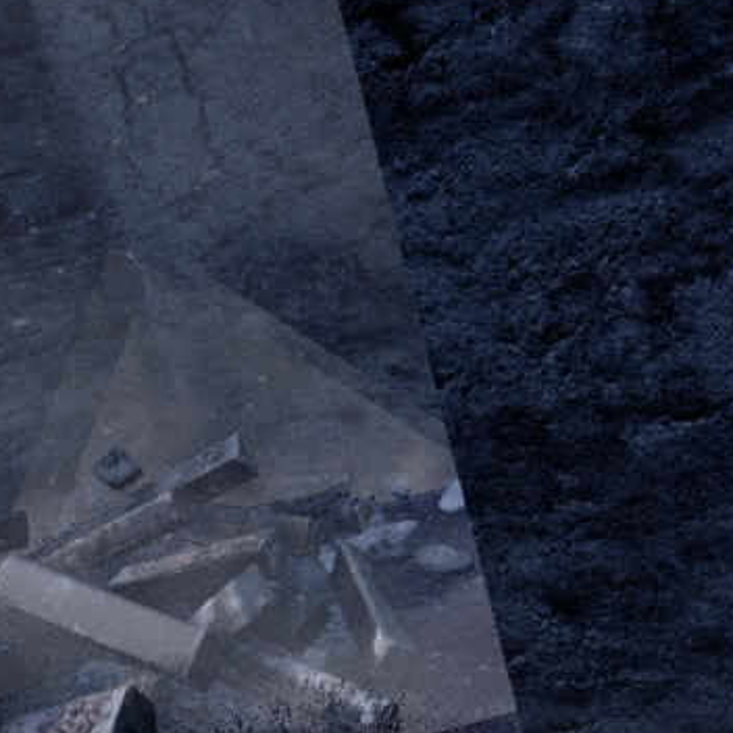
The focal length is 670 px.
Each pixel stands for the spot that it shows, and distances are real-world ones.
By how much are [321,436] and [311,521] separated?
2.60ft

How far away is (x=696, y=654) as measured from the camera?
5.81ft

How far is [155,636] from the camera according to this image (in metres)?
3.34

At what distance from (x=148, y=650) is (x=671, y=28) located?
10.8 ft

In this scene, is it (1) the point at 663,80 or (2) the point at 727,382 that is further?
(2) the point at 727,382

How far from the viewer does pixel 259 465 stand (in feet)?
16.1

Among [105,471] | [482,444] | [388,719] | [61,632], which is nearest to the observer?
[482,444]

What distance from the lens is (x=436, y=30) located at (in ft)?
4.02

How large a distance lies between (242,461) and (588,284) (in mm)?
3361

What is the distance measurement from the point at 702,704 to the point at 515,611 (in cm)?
53

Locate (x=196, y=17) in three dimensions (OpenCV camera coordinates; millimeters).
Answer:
(-983, -2024, 3623)

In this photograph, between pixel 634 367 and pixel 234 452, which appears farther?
pixel 234 452

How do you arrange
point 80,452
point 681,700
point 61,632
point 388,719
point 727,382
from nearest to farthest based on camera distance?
point 727,382 < point 681,700 < point 388,719 < point 61,632 < point 80,452

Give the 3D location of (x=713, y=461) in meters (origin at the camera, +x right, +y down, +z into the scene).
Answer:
(0.77, 0.20, 1.53)

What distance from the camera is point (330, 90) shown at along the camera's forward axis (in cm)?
366

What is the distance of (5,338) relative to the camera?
424cm

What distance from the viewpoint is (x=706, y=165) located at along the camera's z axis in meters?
1.26

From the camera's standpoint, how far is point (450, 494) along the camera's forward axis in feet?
14.3

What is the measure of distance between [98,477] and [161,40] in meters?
2.83

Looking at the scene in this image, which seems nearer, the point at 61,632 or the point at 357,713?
the point at 357,713

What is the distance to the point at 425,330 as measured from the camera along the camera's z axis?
1509mm

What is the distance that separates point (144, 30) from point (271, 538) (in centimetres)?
302

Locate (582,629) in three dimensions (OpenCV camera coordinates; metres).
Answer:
(0.55, 0.66, 1.80)
